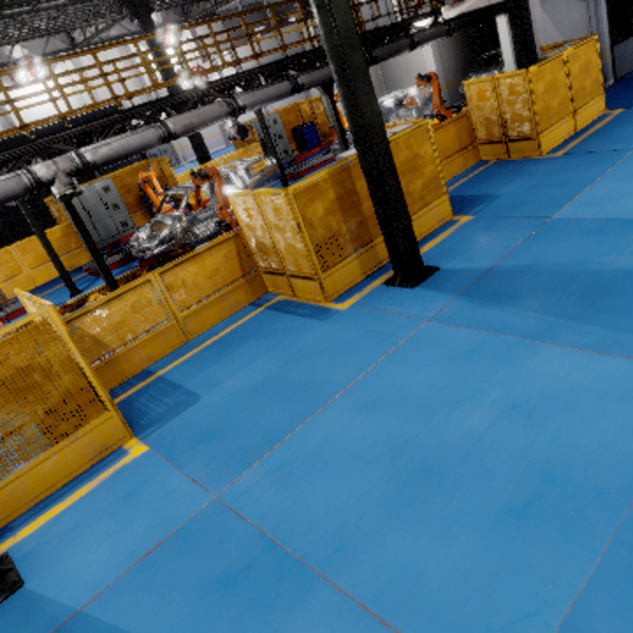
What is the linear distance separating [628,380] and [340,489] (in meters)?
3.40

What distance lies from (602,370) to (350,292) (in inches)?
208

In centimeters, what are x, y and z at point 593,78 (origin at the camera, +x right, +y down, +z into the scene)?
(818, -704, 1553)

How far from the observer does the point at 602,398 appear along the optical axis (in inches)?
228

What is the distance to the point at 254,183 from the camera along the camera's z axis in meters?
16.8

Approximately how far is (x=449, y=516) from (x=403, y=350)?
3.22m

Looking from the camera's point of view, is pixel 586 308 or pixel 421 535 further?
pixel 586 308

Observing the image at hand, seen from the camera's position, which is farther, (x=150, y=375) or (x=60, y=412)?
(x=150, y=375)

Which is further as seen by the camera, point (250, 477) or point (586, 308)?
point (586, 308)

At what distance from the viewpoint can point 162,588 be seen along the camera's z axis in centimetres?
585

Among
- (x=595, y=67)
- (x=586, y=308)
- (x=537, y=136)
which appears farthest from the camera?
(x=595, y=67)

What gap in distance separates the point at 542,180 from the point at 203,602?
1124cm

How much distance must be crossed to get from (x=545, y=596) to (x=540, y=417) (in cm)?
212

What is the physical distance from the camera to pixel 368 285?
10.7m

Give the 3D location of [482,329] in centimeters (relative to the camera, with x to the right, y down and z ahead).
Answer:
(242, 19, 787)

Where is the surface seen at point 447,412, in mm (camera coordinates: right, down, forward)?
(1581, 1136, 6563)

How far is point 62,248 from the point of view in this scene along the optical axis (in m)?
20.2

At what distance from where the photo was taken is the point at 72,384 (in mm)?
8151

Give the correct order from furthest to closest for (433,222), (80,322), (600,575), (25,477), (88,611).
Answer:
(433,222) → (80,322) → (25,477) → (88,611) → (600,575)

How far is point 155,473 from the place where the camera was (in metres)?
7.66

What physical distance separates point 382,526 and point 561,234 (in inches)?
264

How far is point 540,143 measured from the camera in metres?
14.2

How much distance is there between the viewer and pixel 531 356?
6.91 metres
